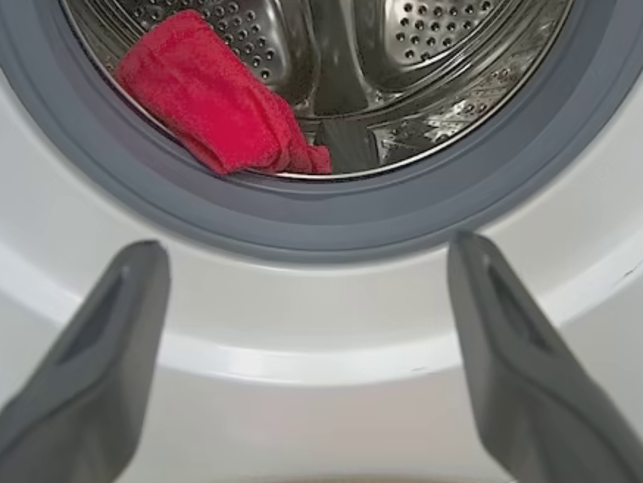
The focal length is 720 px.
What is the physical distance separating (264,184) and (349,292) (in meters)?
0.079

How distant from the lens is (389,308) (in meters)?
0.423

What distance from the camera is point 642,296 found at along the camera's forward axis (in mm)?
403

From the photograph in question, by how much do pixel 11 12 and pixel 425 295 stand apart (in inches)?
10.25

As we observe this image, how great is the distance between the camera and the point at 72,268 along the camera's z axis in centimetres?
40.6

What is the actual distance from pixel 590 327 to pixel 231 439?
23.7 centimetres

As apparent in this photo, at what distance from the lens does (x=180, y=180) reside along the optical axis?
387 mm

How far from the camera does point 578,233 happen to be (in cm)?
39.4

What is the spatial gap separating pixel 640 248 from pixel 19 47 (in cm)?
33.1

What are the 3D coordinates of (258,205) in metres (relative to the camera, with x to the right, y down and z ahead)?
(-0.034, -0.020, 0.398)

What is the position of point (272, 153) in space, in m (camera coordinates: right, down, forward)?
(-0.028, -0.051, 0.416)

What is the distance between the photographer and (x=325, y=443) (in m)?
0.474

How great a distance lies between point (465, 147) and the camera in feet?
1.321

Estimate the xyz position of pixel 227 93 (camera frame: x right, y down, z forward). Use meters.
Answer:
(-0.054, -0.086, 0.414)

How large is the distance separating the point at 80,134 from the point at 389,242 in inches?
6.77

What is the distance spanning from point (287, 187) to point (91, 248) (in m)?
0.112

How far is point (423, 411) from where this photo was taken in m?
0.447

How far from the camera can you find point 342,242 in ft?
1.319
